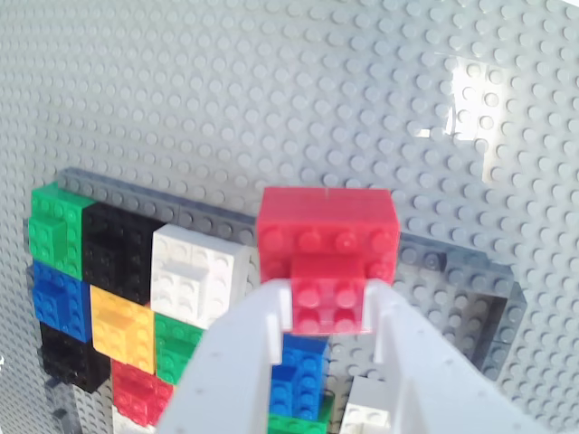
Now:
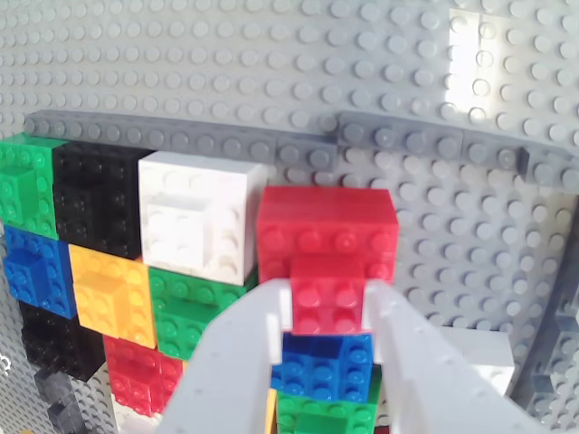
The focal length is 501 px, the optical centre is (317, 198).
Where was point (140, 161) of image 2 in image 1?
[154, 233]
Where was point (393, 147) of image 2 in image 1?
hidden
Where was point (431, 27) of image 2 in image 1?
[387, 151]
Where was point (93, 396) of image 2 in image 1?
[93, 405]
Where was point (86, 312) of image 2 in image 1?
[102, 341]
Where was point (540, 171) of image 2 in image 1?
[454, 276]
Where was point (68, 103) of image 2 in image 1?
[95, 166]
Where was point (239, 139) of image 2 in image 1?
[231, 225]
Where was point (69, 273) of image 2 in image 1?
[88, 307]
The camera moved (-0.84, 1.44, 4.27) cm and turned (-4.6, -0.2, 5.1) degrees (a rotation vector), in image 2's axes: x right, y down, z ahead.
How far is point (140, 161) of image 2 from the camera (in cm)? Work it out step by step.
In image 1: (154, 233)
Lens distortion: too large to triangulate
Depth by eye ≈ 12.9 cm
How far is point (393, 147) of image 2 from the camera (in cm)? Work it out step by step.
In image 1: hidden, so can't triangulate
Depth by eye ≈ 12.7 cm
